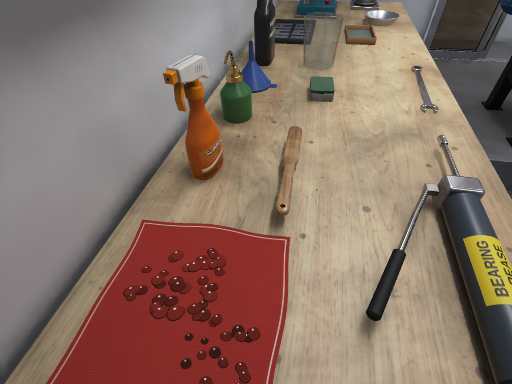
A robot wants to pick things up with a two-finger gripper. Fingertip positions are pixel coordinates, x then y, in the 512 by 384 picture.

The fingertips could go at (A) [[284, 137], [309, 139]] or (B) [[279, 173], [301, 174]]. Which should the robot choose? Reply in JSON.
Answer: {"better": "B", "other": "off_balance"}

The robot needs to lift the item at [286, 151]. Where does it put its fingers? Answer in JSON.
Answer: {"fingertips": [[277, 172], [301, 174]]}

